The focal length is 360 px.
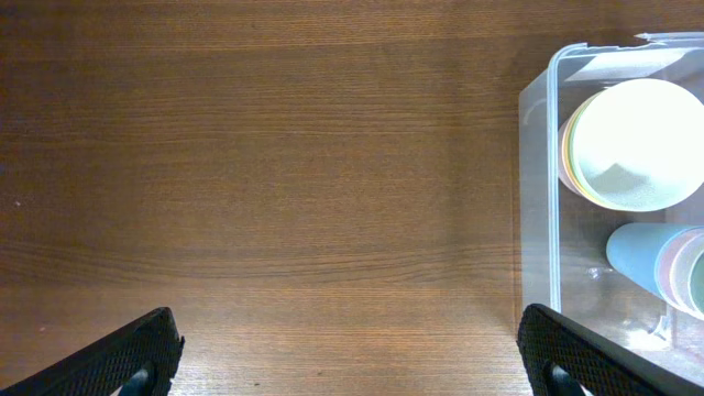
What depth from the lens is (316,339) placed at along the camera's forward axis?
1.370ft

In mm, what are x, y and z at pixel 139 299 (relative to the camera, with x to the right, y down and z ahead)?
(-262, 123, 432)

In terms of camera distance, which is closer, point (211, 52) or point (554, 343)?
point (554, 343)

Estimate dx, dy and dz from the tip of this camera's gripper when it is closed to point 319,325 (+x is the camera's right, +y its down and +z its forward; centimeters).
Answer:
(-3.9, 11.4, 32.2)

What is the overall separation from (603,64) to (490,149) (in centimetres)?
12.8

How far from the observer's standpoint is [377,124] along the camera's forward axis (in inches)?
16.17

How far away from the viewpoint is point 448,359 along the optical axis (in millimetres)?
408

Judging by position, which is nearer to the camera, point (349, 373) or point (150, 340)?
point (150, 340)

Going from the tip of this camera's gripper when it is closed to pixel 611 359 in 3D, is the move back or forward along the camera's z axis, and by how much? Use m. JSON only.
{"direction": "back", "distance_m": 0.031}

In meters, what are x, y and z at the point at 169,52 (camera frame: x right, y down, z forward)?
(-0.221, -0.177, 0.426)

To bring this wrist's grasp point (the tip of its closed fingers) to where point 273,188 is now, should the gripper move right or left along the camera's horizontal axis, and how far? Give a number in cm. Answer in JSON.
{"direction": "left", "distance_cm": 9.3}

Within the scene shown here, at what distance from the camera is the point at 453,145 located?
405 mm

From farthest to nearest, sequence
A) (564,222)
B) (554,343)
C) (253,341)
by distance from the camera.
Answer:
(253,341) > (564,222) > (554,343)

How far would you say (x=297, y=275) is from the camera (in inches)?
16.48

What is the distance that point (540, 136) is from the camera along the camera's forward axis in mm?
323

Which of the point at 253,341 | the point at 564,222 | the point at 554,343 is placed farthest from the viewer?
the point at 253,341

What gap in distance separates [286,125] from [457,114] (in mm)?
196

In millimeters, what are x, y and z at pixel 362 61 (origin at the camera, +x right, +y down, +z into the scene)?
(10, -159, 411)

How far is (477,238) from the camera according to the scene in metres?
0.404

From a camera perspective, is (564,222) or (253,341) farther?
(253,341)

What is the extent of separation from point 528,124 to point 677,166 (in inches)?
5.43

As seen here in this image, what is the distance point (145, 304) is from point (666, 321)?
1.970 ft

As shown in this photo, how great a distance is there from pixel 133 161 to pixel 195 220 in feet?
0.348

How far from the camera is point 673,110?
323 millimetres

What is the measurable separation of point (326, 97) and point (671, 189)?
35.6 cm

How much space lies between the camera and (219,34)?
42.2 cm

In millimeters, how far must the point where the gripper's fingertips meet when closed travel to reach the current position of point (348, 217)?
319
